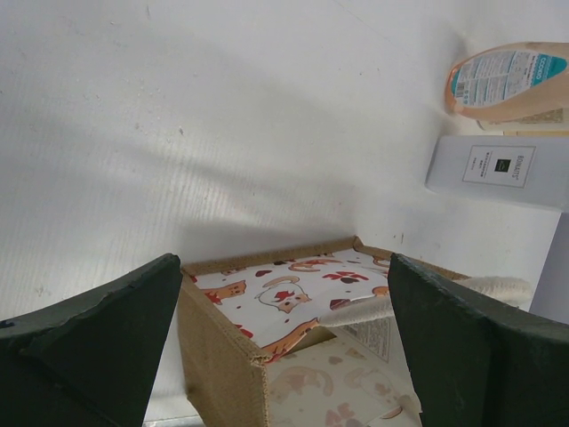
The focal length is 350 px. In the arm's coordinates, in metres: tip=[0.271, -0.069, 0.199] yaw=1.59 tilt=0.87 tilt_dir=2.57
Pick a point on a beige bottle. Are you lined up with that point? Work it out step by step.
Beige bottle: pixel (512, 82)
Going straight down, the gripper lands at: (171, 203)
Gap right in the picture ≈ 0.358 m
Gap up in the picture ≈ 0.121 m
Picture right, in the arm's axes = (cos(yaw), sin(yaw)) = (cos(1.59), sin(1.59)) = (-0.019, 1.000)
Picture up, in the arm's axes = (-sin(yaw), cos(yaw)) = (-1.000, -0.019)
Move = gap right × picture right + gap up × picture up = 0.358 × (-0.019, 1.000) + 0.121 × (-1.000, -0.019) = (-0.128, 0.356) m
New position = tip + move = (0.271, -0.069) + (-0.128, 0.356) = (0.143, 0.287) m
Length of the move = √((-0.128)² + 0.356²) = 0.378 m
Lined up (within 0.02 m)? 0.378 ≥ 0.02, so no
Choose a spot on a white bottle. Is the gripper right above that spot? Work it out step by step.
White bottle: pixel (514, 169)
Going straight down, the gripper lands at: (171, 203)
Gap right in the picture ≈ 0.344 m
Gap up in the picture ≈ 0.025 m
Picture right, in the arm's axes = (cos(yaw), sin(yaw)) = (cos(1.59), sin(1.59)) = (-0.019, 1.000)
Picture up, in the arm's axes = (-sin(yaw), cos(yaw)) = (-1.000, -0.019)
Move = gap right × picture right + gap up × picture up = 0.344 × (-0.019, 1.000) + 0.025 × (-1.000, -0.019) = (-0.032, 0.344) m
New position = tip + move = (0.271, -0.069) + (-0.032, 0.344) = (0.239, 0.275) m
Length of the move = √((-0.032)² + 0.344²) = 0.345 m
Lined up (within 0.02 m)? 0.345 ≥ 0.02, so no
